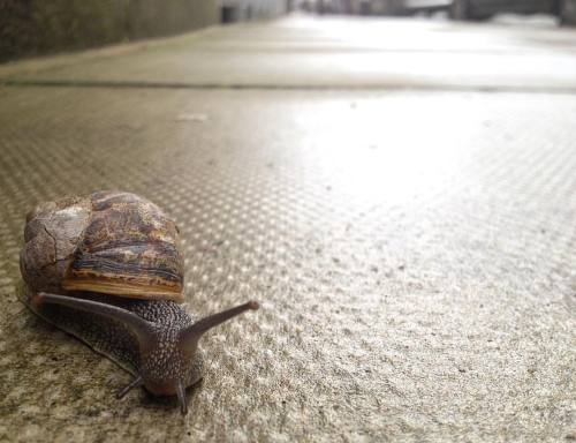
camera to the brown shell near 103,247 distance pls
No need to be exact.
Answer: Roughly 15cm.
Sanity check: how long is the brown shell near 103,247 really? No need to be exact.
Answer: Roughly 3cm at its longest.
